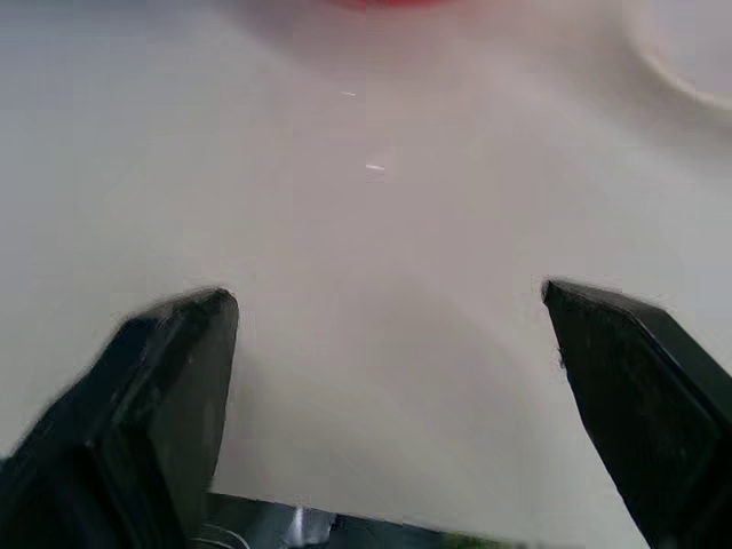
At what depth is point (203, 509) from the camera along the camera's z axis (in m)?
0.075

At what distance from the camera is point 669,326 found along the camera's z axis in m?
0.067

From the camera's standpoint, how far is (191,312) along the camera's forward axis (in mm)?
76

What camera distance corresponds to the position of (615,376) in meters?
0.074

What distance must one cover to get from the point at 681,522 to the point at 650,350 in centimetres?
2.3

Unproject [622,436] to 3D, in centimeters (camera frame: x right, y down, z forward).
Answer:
(4.2, 2.7, 7.3)

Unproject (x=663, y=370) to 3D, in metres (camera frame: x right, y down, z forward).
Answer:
(0.042, 0.014, 0.063)

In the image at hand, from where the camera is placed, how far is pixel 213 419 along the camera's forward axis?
3.16 inches

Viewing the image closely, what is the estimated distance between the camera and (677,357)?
6.2 centimetres

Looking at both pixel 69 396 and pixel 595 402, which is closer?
pixel 69 396

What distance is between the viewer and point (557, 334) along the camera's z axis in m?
0.096

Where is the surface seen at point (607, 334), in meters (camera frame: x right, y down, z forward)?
(0.041, 0.011, 0.075)

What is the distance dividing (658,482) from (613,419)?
12 millimetres

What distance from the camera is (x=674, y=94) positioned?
0.551 ft

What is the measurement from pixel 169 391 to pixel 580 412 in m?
0.074

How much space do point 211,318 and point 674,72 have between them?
193mm

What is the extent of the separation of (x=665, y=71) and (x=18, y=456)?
0.222 meters

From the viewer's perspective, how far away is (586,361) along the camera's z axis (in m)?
0.084

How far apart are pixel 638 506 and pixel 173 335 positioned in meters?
0.077
